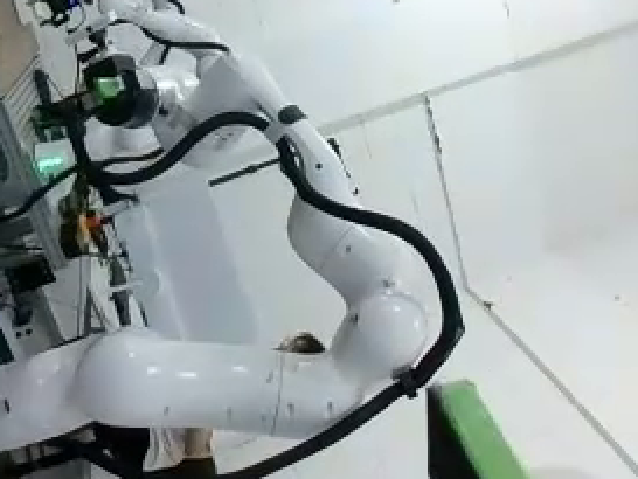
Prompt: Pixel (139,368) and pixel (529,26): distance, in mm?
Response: ~3424 mm.

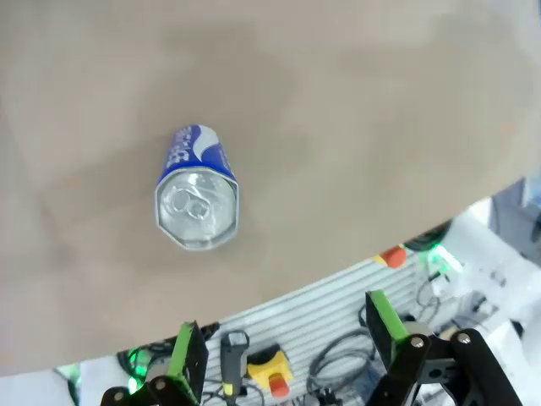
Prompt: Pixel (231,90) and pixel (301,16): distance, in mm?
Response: ~98 mm.

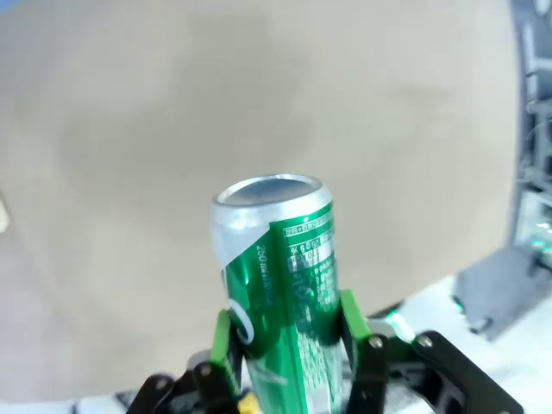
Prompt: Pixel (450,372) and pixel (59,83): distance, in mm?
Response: ~368 mm.

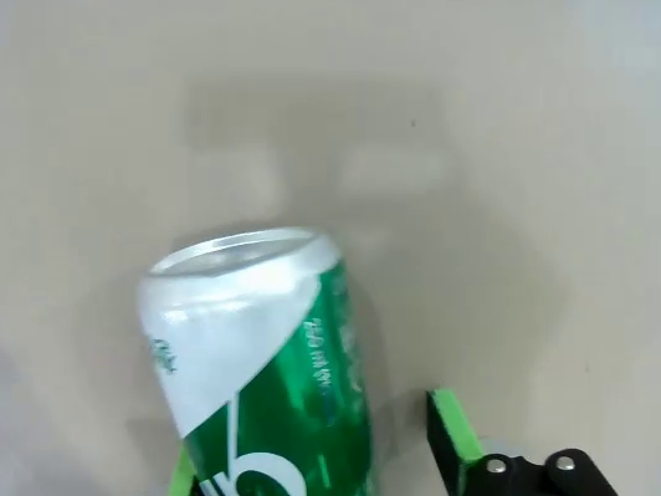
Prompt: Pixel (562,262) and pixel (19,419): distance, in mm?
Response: ~192 mm.

